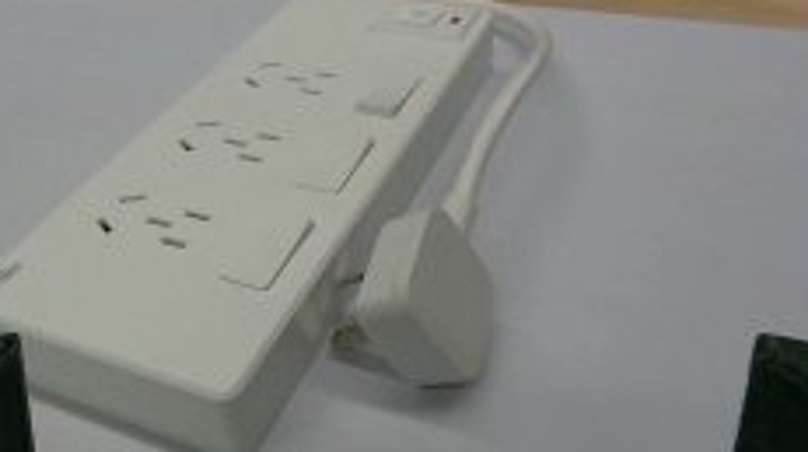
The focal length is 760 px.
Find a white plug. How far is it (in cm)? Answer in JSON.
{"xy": [421, 303], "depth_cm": 17.8}
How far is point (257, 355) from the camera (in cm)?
17.9
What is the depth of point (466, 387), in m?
0.198
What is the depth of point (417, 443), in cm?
18.6
